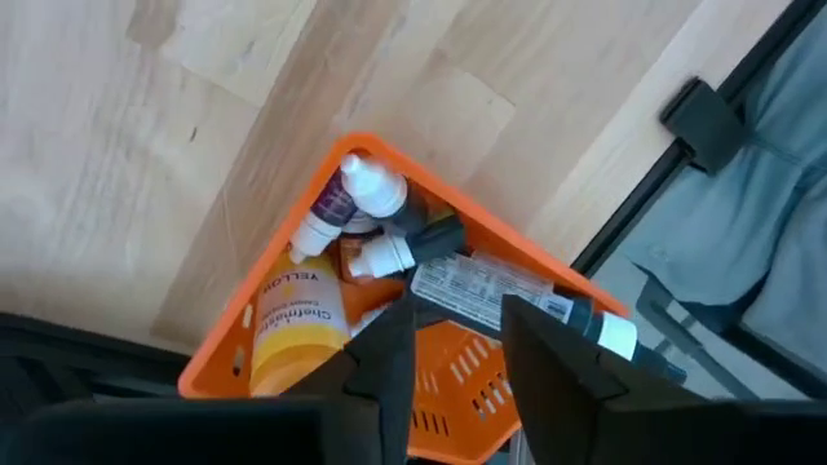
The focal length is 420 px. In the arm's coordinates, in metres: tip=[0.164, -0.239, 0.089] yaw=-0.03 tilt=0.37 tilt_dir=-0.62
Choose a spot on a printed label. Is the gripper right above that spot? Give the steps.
Printed label: pixel (463, 283)
Where the gripper would land: (404, 223)
Offset right in the picture: about 0.023 m
Offset up in the picture: about -0.031 m
Picture right, in the arm's axes = (cos(yaw), sin(yaw)) = (cos(-0.03), sin(-0.03)) = (1.000, -0.030)
Picture up, in the arm's axes = (-sin(yaw), cos(yaw)) = (0.030, 1.000)
Move = offset right * picture right + offset up * picture up = 0.023 * (1.000, -0.030) + (-0.031) * (0.030, 1.000) = (0.022, -0.032) m
Target = tip + move = (0.164, -0.239) + (0.022, -0.032) = (0.186, -0.271) m
Distance to move = sqrt(0.022^2 + (-0.032)^2) = 0.039 m
Lined up (within 0.02 m)? 0.039 >= 0.02, so no
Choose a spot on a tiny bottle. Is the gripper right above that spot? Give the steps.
Tiny bottle: pixel (392, 253)
Where the gripper would land: (404, 223)
Offset right in the picture: about -0.005 m
Offset up in the picture: about -0.013 m
Picture right, in the arm's axes = (cos(yaw), sin(yaw)) = (cos(-0.03), sin(-0.03)) = (1.000, -0.030)
Picture up, in the arm's axes = (-sin(yaw), cos(yaw)) = (0.030, 1.000)
Move = offset right * picture right + offset up * picture up = -0.005 * (1.000, -0.030) + (-0.013) * (0.030, 1.000) = (-0.005, -0.013) m
Target = tip + move = (0.164, -0.239) + (-0.005, -0.013) = (0.159, -0.252) m
Distance to move = sqrt((-0.005)^2 + (-0.013)^2) = 0.014 m
Lined up (within 0.02 m)? 0.014 < 0.02, so yes
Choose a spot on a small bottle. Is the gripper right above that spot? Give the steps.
Small bottle: pixel (380, 193)
Where the gripper would land: (404, 223)
Offset right in the picture: about -0.011 m
Offset up in the picture: about 0.017 m
Picture right, in the arm's axes = (cos(yaw), sin(yaw)) = (cos(-0.03), sin(-0.03)) = (1.000, -0.030)
Picture up, in the arm's axes = (-sin(yaw), cos(yaw)) = (0.030, 1.000)
Move = offset right * picture right + offset up * picture up = -0.011 * (1.000, -0.030) + 0.017 * (0.030, 1.000) = (-0.010, 0.017) m
Target = tip + move = (0.164, -0.239) + (-0.010, 0.017) = (0.154, -0.222) m
Distance to move = sqrt((-0.010)^2 + 0.017^2) = 0.01972 m
Lined up (within 0.02 m)? 0.01972 < 0.02, so yes
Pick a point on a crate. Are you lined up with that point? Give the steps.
Crate: pixel (463, 415)
Where the gripper would land: (404, 223)
Offset right in the picture: about 0.030 m
Offset up in the picture: about -0.123 m
Picture right, in the arm's axes = (cos(yaw), sin(yaw)) = (cos(-0.03), sin(-0.03)) = (1.000, -0.030)
Picture up, in the arm's axes = (-sin(yaw), cos(yaw)) = (0.030, 1.000)
Move = offset right * picture right + offset up * picture up = 0.030 * (1.000, -0.030) + (-0.123) * (0.030, 1.000) = (0.026, -0.124) m
Target = tip + move = (0.164, -0.239) + (0.026, -0.124) = (0.190, -0.363) m
Distance to move = sqrt(0.026^2 + (-0.124)^2) = 0.127 m
Lined up (within 0.02 m)? 0.127 >= 0.02, so no
